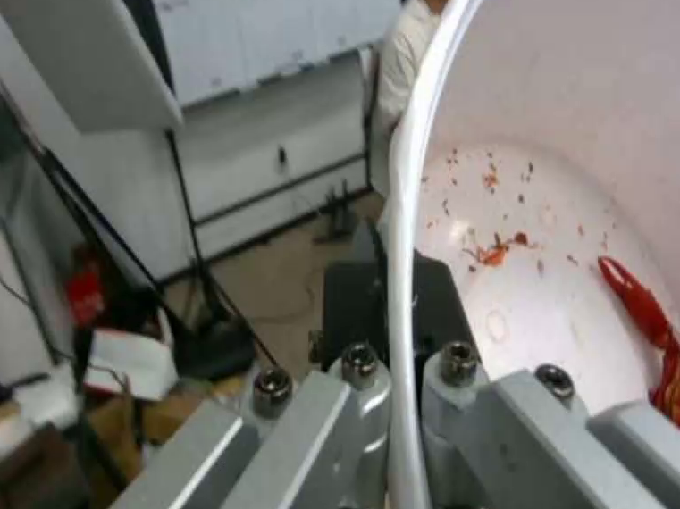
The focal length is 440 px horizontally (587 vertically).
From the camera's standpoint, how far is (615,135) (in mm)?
215

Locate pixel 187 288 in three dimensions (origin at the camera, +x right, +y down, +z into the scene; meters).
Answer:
(-0.969, 0.163, 2.768)

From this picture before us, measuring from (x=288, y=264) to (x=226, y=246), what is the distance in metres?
0.468

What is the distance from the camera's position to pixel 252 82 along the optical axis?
2.644m

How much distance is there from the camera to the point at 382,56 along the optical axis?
1868 mm

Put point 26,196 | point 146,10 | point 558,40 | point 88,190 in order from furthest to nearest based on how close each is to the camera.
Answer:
point 88,190 > point 26,196 > point 146,10 > point 558,40

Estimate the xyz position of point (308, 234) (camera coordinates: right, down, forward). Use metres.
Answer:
(-0.221, -0.109, 3.124)

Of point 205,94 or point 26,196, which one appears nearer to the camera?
point 26,196

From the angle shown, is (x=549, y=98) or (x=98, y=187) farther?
(x=98, y=187)

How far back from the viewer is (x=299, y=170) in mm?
3126

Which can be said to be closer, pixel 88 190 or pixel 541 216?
pixel 541 216

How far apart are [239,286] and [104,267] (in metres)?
0.749

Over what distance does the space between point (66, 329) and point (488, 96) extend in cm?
217.3

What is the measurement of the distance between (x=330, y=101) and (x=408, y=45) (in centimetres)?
135.2

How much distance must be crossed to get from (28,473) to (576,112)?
38.51 inches

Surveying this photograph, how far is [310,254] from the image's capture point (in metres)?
2.899

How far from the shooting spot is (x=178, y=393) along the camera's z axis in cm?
168.5

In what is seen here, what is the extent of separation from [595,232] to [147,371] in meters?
1.661

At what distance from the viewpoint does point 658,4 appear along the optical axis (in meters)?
0.187

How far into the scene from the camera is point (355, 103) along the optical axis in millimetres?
3202

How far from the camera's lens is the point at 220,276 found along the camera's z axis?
2.824 metres

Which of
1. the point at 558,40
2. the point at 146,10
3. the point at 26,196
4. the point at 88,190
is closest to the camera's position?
the point at 558,40

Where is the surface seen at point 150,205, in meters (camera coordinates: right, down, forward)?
(-1.155, -0.224, 2.656)
